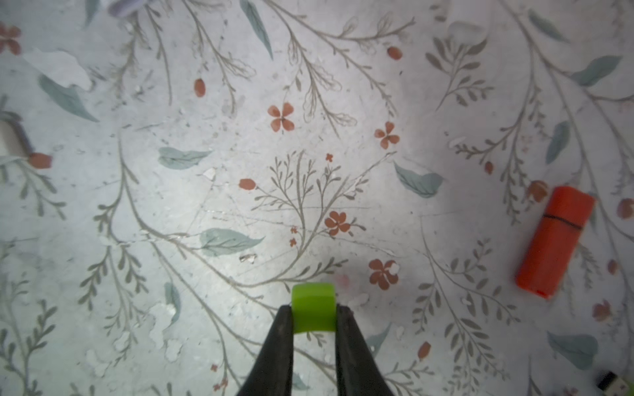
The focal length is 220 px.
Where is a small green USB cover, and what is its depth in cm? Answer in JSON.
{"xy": [312, 307], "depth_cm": 8.9}
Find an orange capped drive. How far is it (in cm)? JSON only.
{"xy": [556, 241], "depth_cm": 11.5}
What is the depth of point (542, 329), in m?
0.127
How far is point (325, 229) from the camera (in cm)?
11.7
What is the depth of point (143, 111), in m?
0.109
